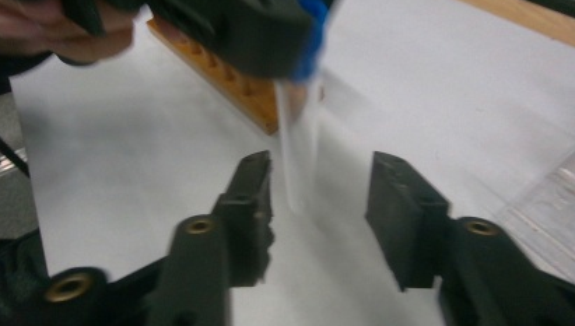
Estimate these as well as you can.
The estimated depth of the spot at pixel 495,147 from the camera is 24.3 cm.
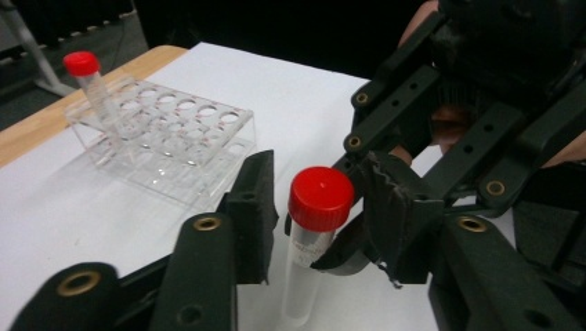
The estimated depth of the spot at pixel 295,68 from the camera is 48.3 cm.
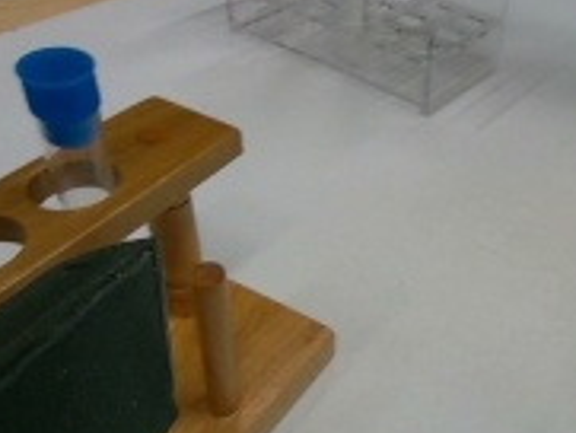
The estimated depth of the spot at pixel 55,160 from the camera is 17.9 cm.
